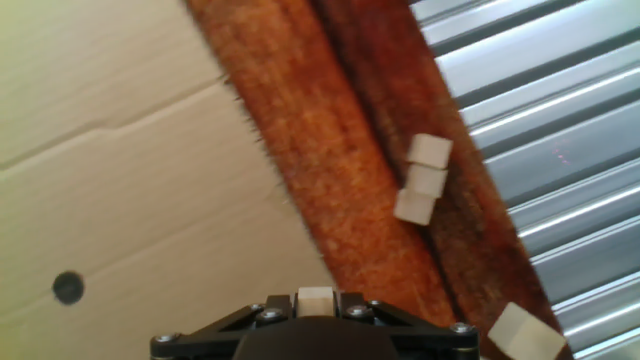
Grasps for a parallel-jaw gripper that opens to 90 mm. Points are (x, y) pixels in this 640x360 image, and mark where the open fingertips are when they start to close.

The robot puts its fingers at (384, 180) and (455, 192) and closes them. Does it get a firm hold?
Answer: Yes

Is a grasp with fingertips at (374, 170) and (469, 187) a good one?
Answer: Yes

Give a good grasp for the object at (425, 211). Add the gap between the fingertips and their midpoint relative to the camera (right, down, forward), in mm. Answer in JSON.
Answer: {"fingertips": [[390, 171], [452, 187]], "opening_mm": 45, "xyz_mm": [68, 3, 310]}

